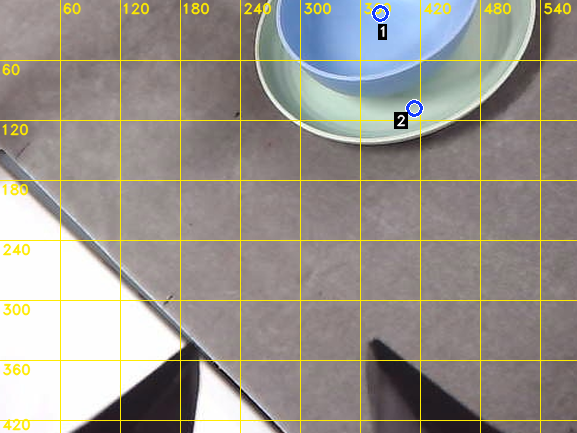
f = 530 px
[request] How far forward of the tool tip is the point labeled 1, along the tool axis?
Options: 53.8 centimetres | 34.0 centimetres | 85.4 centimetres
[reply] 34.0 centimetres
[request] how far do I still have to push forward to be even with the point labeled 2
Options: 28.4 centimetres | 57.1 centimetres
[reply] 28.4 centimetres
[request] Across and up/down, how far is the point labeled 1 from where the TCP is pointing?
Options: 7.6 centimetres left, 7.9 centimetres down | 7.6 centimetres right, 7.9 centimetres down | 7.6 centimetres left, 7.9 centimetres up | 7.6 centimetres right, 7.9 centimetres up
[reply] 7.6 centimetres right, 7.9 centimetres up
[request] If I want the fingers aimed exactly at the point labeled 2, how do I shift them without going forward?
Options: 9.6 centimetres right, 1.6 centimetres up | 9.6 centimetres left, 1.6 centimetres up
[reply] 9.6 centimetres right, 1.6 centimetres up
